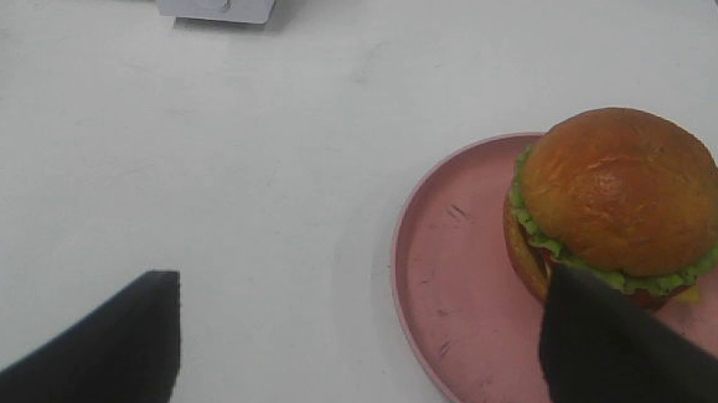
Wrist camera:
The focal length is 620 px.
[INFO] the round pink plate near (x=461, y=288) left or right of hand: Right
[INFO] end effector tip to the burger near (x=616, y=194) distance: 21.9 cm
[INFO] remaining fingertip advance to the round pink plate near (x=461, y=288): 22.1 cm
